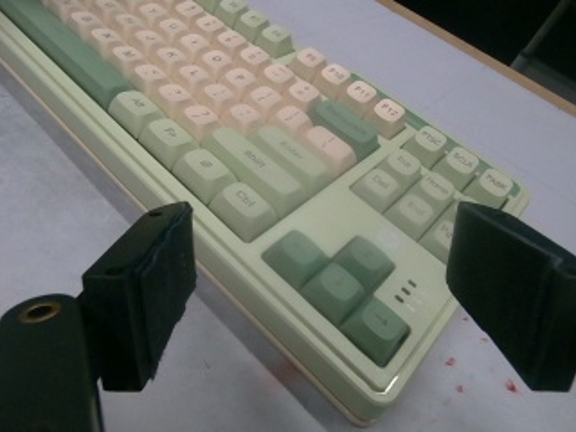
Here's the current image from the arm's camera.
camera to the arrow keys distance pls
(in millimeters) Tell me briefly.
The depth at the arrow keys is 139 mm.

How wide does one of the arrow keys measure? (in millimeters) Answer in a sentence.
A gripper closing on one of the arrow keys needs an opening of about 16 mm.

